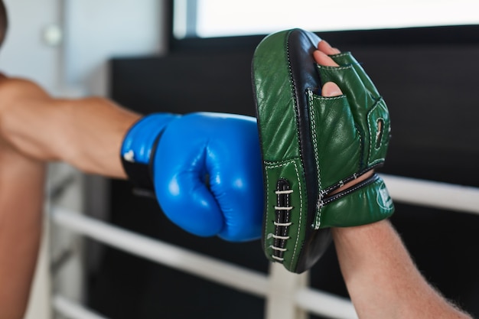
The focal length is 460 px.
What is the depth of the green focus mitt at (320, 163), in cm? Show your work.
Opposite edges: (290, 28), (307, 269)
Physical span ≈ 28.6 cm
Span in pixels = √((307 − 290)² + (269 − 28)²) = 242 px
Depth = focal length × physical span ÷ span in pixels = 460 × 28.6 ÷ 242 = 54.4 cm
